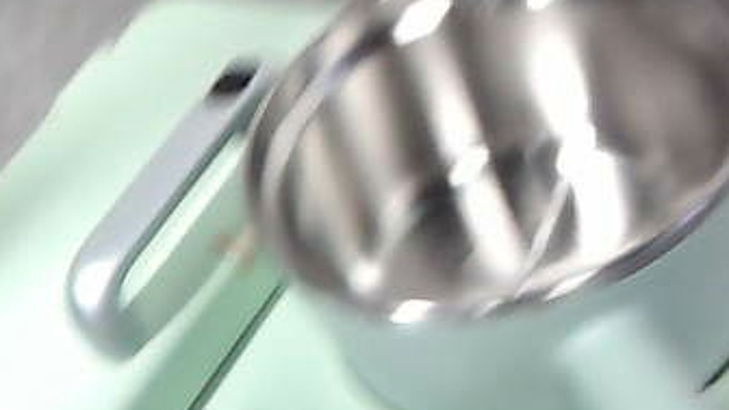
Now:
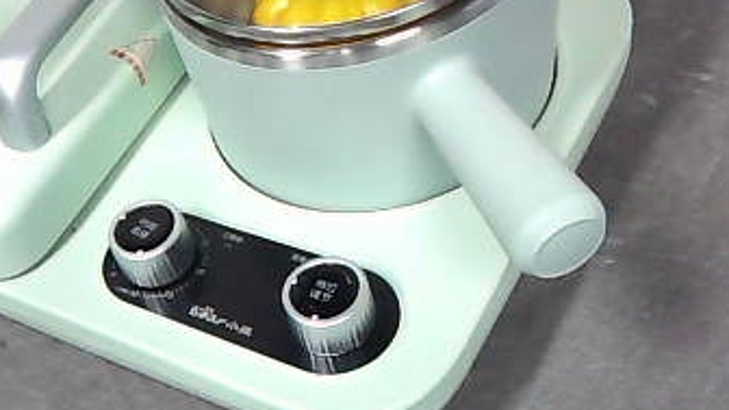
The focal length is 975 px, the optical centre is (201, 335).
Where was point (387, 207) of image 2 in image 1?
out of view
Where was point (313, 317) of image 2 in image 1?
out of view
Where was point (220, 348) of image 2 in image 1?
out of view
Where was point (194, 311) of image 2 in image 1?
out of view
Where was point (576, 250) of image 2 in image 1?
out of view
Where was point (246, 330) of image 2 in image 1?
out of view
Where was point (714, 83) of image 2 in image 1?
out of view
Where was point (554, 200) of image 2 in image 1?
out of view
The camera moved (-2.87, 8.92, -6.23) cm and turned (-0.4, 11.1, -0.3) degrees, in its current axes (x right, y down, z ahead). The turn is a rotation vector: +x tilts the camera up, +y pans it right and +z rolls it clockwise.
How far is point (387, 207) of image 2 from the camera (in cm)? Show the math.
In image 1: out of view, so can't triangulate
Depth by eye ~ 40.3 cm
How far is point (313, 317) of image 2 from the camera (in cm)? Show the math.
In image 1: out of view, so can't triangulate
Depth by eye ~ 36.2 cm
